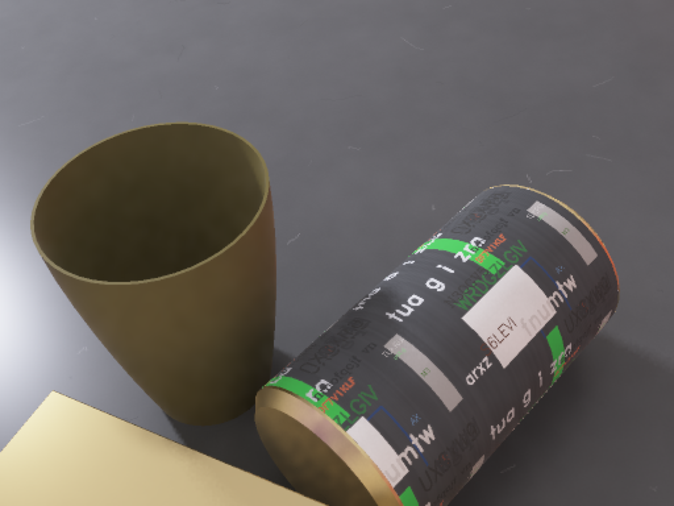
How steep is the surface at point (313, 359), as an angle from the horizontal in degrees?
31

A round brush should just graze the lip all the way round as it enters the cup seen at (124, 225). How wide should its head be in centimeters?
7.3

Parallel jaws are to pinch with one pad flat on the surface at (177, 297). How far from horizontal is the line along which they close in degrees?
3

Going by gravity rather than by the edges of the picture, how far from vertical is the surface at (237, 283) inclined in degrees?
5

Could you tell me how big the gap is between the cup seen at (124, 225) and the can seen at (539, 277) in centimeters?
1.6

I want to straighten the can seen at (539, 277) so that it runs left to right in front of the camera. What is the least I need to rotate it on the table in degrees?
47

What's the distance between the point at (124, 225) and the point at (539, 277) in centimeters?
14.9

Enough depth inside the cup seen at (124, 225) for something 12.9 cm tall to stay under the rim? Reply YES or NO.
NO

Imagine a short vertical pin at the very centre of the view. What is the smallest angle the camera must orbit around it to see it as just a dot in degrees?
45

